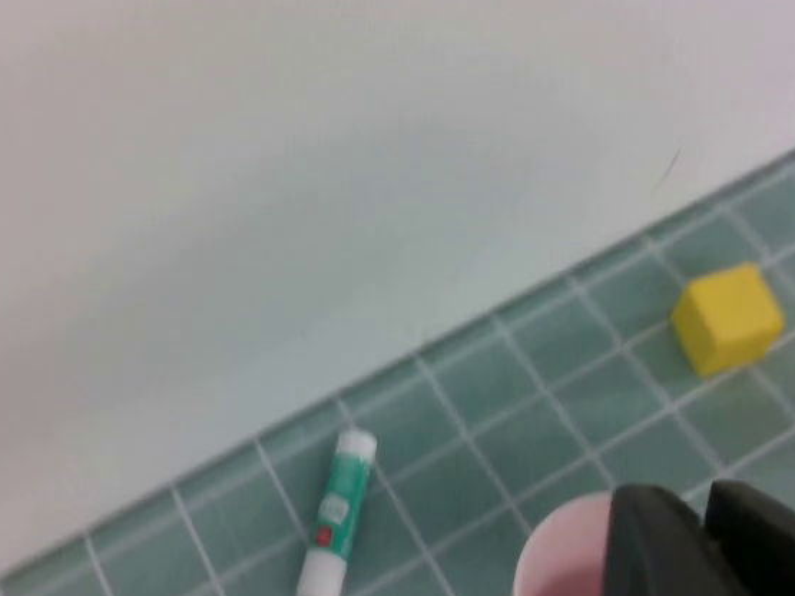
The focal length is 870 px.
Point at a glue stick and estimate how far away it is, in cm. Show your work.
Position in the image: (321, 576)
Edges: (318, 512), (356, 521)
Size in pixels = √((356 − 318)² + (521 − 512)²) = 39 px
Physical size ≈ 2.0 cm
Distance = focal length × physical size / size in pixels = 870 × 2.0 / 39 = 44.6 cm
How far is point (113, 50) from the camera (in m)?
0.241
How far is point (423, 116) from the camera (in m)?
0.331
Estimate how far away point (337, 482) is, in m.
0.448
